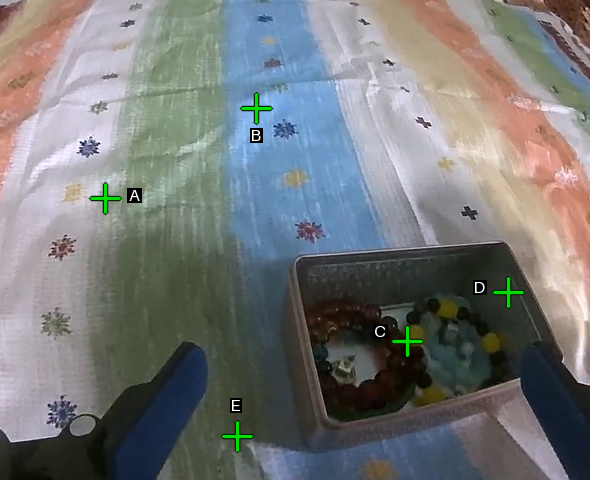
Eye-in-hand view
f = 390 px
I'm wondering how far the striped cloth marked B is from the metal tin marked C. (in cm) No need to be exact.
Roughly 26 cm in a straight line.

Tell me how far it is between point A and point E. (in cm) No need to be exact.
20 cm or so.

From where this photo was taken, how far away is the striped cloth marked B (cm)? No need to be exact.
Its depth is about 36 cm.

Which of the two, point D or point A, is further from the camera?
Probably point A.

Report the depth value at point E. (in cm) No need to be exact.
It's 20 cm away.

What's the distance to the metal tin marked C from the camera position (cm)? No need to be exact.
Roughly 23 cm from the viewpoint.

